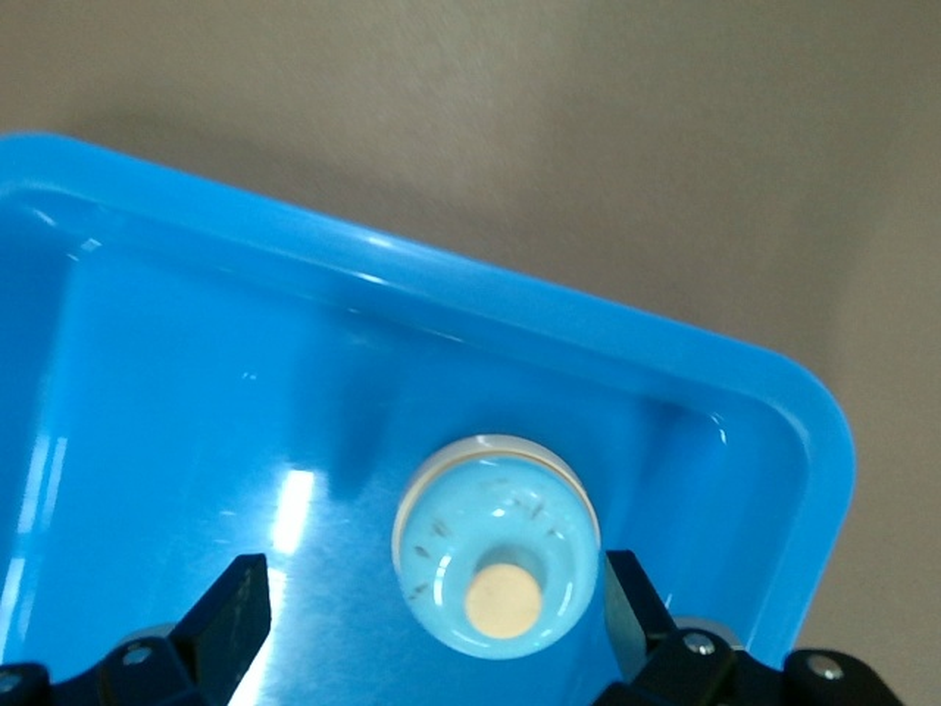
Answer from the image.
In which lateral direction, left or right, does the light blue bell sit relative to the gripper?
Right.
